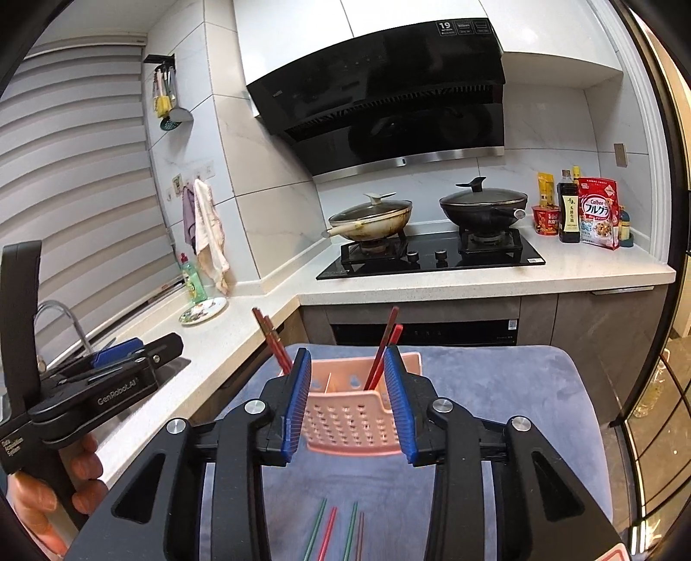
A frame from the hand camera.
Looking at point (519, 225) and point (418, 324), the camera sits closer to point (418, 324).
From the viewpoint of this photo, point (464, 430) is 65 mm away.
Point (399, 247) has a depth from the camera of 1003 mm.
As for point (563, 388) and point (344, 119), the farther away is point (344, 119).
